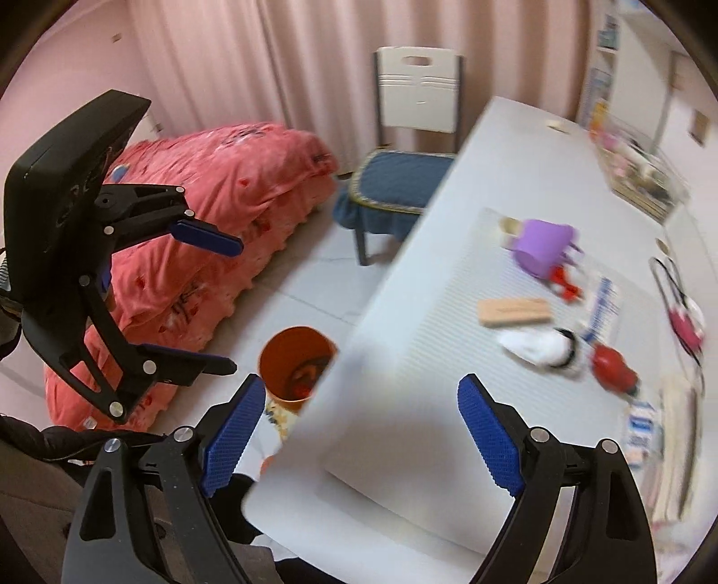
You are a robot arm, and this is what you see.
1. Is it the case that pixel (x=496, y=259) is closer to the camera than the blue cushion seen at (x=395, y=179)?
Yep.
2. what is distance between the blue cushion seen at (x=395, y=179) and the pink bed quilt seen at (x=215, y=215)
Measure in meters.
0.684 m.
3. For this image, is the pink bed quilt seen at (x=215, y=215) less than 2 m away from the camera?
Yep.
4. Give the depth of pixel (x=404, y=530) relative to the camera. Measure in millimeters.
185 mm.
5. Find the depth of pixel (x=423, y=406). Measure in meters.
0.248 m.
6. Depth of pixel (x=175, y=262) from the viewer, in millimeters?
807 mm.
